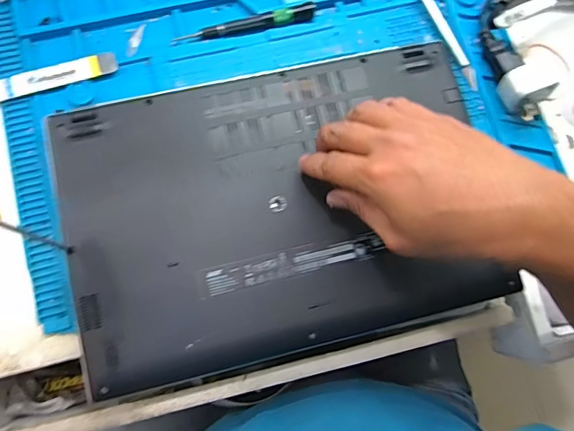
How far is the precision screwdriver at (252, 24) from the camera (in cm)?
41.4
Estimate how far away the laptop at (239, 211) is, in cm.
37.5
